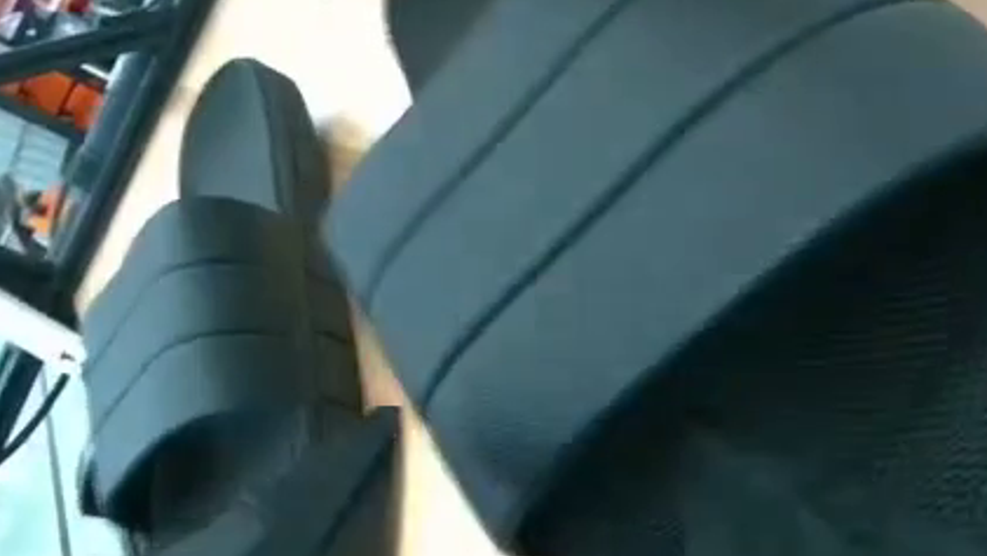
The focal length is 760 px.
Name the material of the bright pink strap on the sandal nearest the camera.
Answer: The strap isn't pink; it's dark grey.
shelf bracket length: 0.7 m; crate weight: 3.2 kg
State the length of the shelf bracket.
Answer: The shelf bracket is 0.7 m long.
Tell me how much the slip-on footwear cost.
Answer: Can't tell the price from the photo.
In camera terms, does the TCP go up or down to point at the slide @ (742, 233)? Format: JSON
Answer: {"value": "up"}
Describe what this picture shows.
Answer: A blurry close-up shows dark slide sandals with grooved straps on a pale wooden-looking surface, with a black frame and some orange items in the background at the left.
